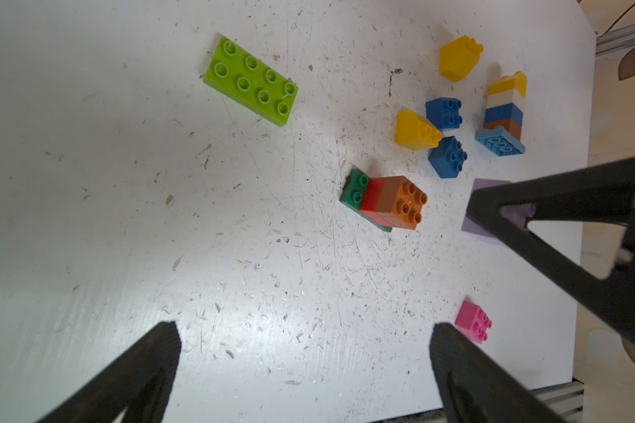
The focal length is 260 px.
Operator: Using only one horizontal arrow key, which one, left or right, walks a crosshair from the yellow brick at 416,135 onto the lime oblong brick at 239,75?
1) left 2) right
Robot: 1
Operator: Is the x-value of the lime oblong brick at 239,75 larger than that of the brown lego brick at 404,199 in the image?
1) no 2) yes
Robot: 1
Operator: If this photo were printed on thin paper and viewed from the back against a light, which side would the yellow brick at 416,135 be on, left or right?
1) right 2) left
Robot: 2
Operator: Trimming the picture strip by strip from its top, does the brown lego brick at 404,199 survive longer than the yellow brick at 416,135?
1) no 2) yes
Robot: 2
